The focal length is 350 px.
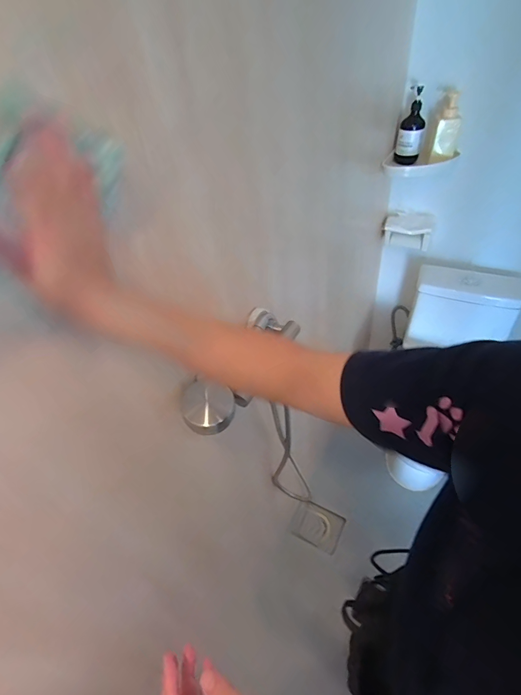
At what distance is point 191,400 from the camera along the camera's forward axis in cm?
49.4

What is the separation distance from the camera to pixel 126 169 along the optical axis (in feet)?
1.13

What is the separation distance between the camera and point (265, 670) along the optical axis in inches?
39.70

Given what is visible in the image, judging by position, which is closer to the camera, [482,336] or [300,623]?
[300,623]

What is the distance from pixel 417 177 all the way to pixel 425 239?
0.24 m

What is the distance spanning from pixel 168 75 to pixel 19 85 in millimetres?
161

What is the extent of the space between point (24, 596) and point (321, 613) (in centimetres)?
100.4

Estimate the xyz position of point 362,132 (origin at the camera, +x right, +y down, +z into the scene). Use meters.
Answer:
(0.286, -0.603, 0.985)

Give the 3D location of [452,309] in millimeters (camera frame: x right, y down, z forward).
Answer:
(683, -134, 1244)

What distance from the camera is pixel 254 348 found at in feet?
1.12

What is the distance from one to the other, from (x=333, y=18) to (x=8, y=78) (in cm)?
122.3

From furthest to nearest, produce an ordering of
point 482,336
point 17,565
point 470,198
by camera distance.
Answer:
point 482,336 → point 470,198 → point 17,565

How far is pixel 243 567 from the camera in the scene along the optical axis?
106.4cm

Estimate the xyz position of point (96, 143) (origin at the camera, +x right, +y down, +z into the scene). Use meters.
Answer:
(-0.142, -0.176, 0.302)

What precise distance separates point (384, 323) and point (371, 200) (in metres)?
0.62

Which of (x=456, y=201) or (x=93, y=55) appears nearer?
(x=93, y=55)

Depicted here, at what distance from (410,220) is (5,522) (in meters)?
1.37

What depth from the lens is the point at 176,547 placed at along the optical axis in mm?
700

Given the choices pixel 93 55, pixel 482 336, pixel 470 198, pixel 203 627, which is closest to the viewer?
pixel 93 55

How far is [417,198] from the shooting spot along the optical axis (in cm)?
119.1

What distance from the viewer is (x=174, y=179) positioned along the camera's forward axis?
0.40 metres

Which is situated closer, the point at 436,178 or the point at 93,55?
the point at 93,55

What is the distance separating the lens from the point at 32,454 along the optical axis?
0.34m
